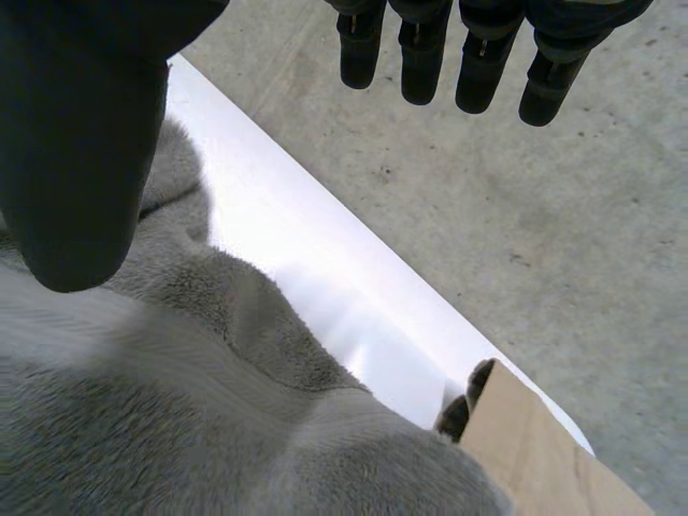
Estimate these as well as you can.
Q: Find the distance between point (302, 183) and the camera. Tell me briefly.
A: Approximately 562 mm.
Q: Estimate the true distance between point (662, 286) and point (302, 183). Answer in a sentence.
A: It's about 458 mm.
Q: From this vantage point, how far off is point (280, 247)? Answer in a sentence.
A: That's 396 mm.
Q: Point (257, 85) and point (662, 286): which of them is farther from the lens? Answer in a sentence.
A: The more distant is point (257, 85).
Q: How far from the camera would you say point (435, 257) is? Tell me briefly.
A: Somewhere near 585 mm.
